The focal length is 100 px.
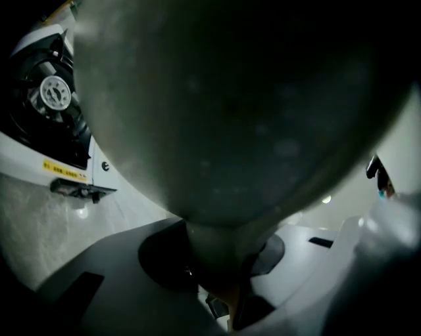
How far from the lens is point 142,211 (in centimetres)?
35.0

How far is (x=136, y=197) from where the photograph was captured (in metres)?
0.343

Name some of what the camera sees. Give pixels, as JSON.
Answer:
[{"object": "white stove", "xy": [46, 111]}]

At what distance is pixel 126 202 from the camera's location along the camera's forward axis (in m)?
0.280

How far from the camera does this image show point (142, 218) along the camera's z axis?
33.2 cm

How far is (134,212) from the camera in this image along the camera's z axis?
304 mm
